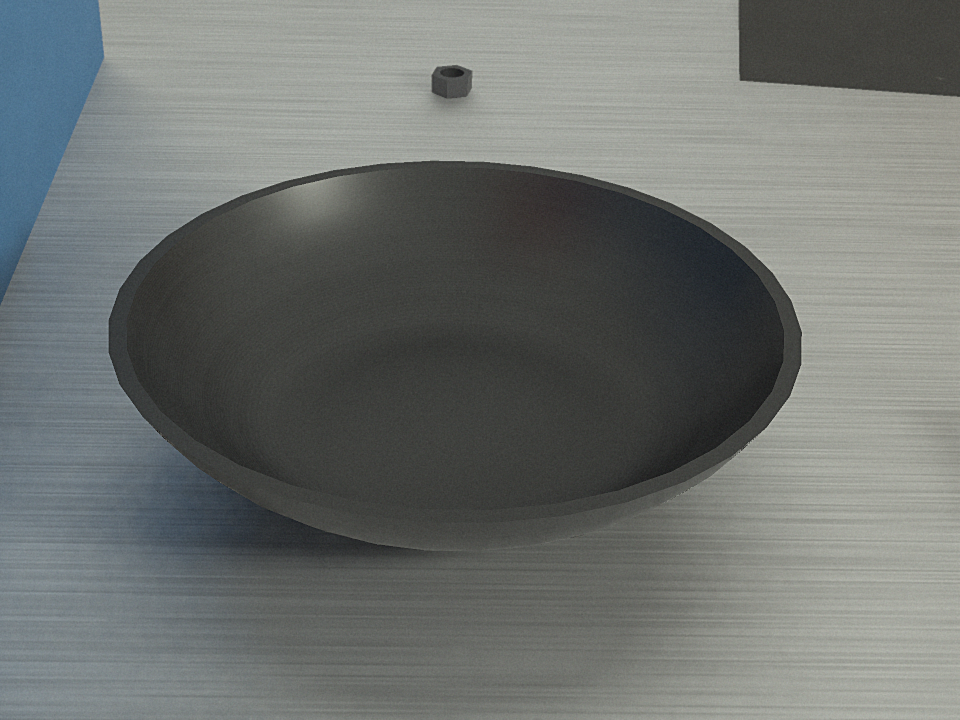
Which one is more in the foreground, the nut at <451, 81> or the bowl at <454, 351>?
bowl
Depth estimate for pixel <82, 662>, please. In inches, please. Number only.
9.7
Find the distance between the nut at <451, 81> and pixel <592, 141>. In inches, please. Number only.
1.7
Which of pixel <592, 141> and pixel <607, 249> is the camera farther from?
pixel <592, 141>
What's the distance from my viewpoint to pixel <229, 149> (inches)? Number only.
15.6
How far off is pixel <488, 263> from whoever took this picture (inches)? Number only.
12.9
